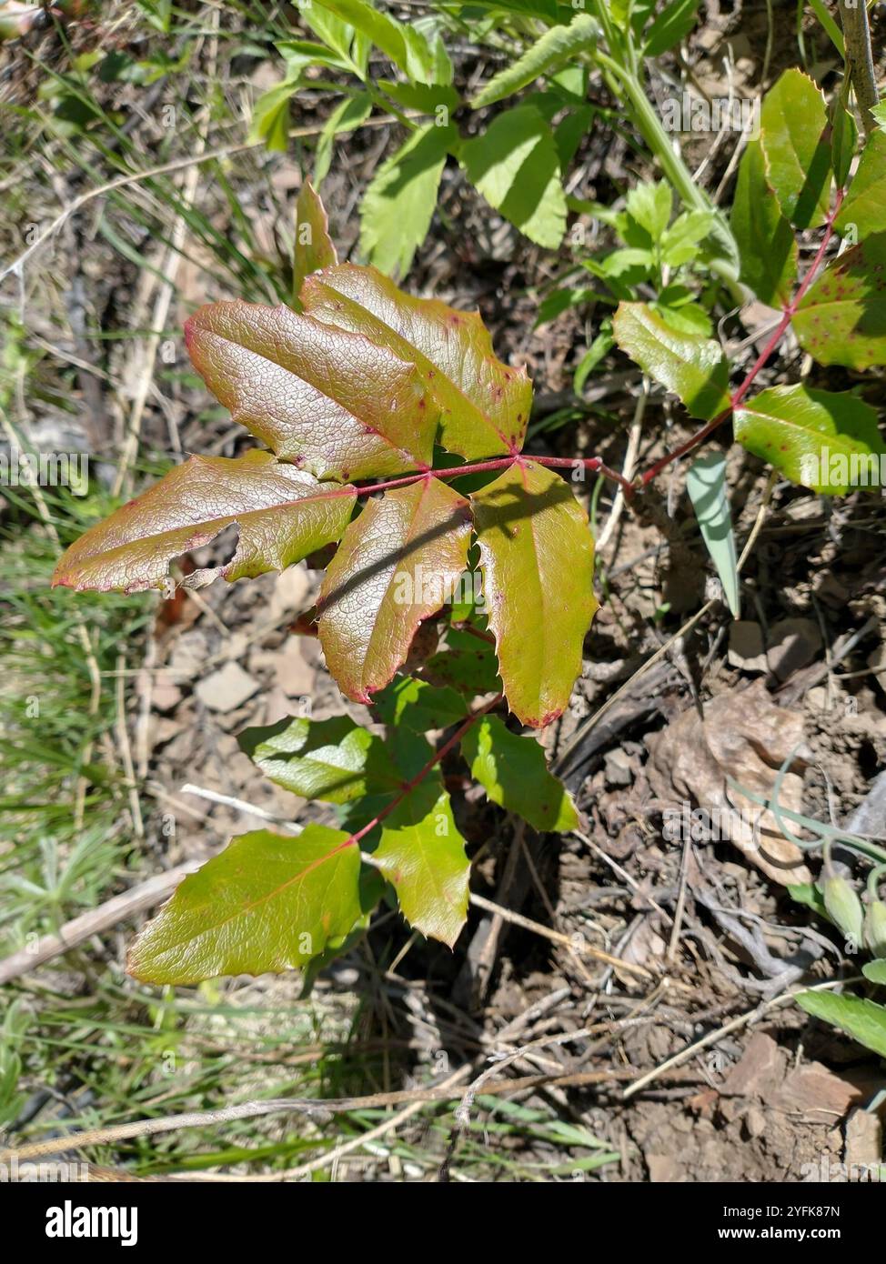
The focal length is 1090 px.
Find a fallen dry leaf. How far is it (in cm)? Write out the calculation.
Pixel: (739, 757)
Edge pixels: (693, 709), (794, 881)
Span in the image = sqrt((794 - 693)^2 + (881 - 709)^2) = 199 px
Actual span: about 4.4 cm
Distance = focal length * actual span / span in the image = 1090 * 4.4 / 199 = 24.1 cm
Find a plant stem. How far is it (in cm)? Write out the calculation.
Pixel: (498, 466)
Edge pixels: (357, 491), (617, 470)
Span in the image = sqrt((617 - 357)^2 + (491 - 470)^2) = 261 px
Actual span: about 4.7 cm
Distance = focal length * actual span / span in the image = 1090 * 4.7 / 261 = 19.6 cm
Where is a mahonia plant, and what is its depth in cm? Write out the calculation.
Pixel: (370, 600)
Edge pixels: (314, 196), (339, 948)
Span in the image = sqrt((339 - 314)^2 + (948 - 196)^2) = 752 px
Actual span: about 13.1 cm
Distance = focal length * actual span / span in the image = 1090 * 13.1 / 752 = 19.0 cm
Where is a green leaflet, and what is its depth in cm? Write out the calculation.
Pixel: (198, 519)
Edge pixels: (59, 563), (353, 489)
Span in the image = sqrt((353 - 59)^2 + (563 - 489)^2) = 303 px
Actual span: about 5.1 cm
Distance = focal length * actual span / span in the image = 1090 * 5.1 / 303 = 18.3 cm
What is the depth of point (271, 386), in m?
0.186
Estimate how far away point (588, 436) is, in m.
0.289
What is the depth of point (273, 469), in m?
0.189
